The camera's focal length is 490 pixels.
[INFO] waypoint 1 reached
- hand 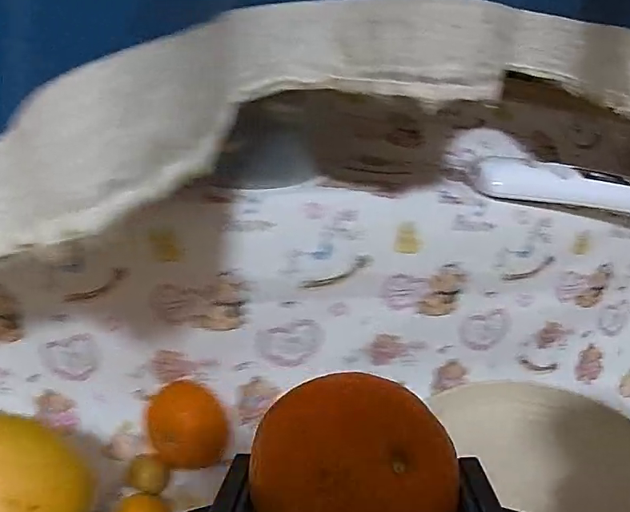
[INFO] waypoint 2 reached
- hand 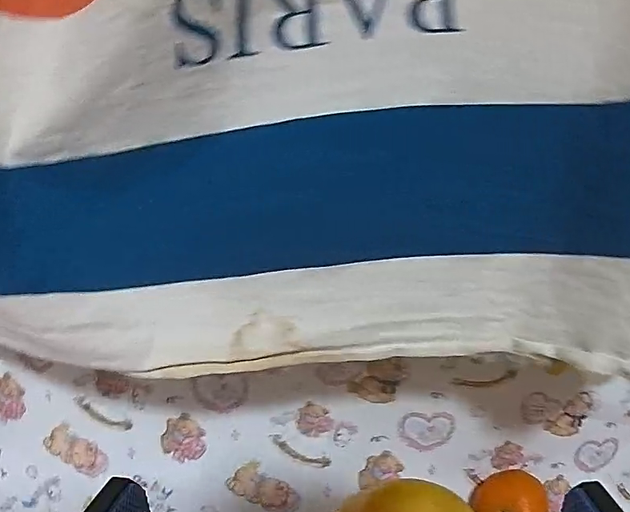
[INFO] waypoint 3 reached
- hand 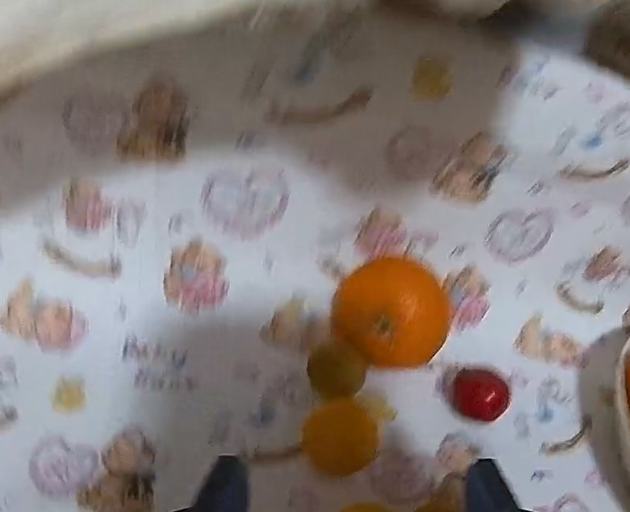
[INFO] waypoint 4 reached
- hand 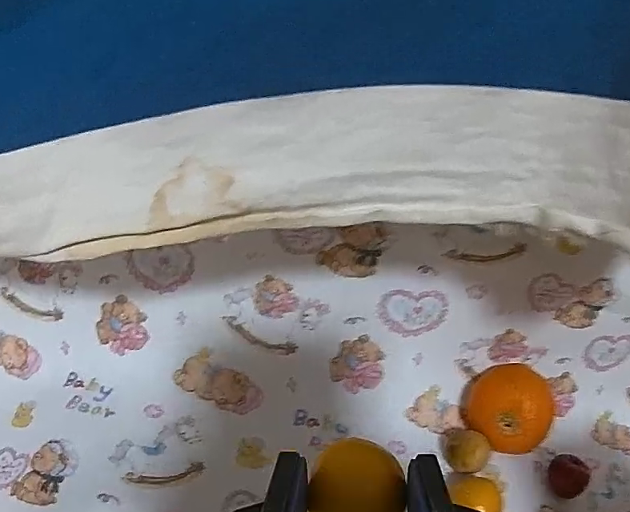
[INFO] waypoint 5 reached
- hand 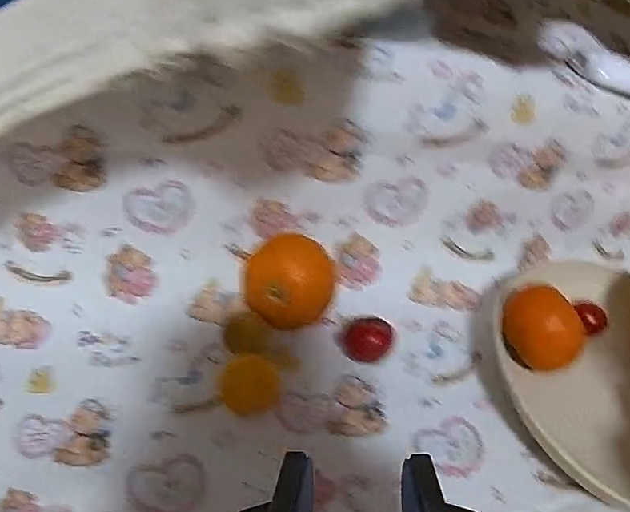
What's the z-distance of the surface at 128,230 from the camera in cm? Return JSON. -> {"result_cm": 25}
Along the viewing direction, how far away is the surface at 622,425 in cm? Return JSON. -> {"result_cm": 22}
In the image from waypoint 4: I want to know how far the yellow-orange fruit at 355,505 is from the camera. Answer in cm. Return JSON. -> {"result_cm": 11}
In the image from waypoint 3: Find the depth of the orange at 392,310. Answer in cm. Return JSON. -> {"result_cm": 20}
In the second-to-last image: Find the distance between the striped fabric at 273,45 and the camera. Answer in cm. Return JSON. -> {"result_cm": 14}
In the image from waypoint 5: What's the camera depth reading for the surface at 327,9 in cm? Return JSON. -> {"result_cm": 12}
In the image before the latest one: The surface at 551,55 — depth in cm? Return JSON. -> {"result_cm": 13}
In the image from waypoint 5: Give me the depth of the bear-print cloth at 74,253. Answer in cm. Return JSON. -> {"result_cm": 25}
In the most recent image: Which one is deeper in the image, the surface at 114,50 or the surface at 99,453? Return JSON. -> {"result": "surface at 99,453"}
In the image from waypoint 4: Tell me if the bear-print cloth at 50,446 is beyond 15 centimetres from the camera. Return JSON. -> {"result": true}
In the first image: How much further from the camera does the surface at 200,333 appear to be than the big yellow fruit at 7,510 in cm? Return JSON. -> {"result_cm": 13}
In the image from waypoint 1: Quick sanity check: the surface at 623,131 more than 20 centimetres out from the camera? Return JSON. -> {"result": true}
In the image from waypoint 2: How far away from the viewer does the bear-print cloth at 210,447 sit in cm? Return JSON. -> {"result_cm": 29}
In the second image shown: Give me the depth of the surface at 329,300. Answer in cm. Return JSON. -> {"result_cm": 21}
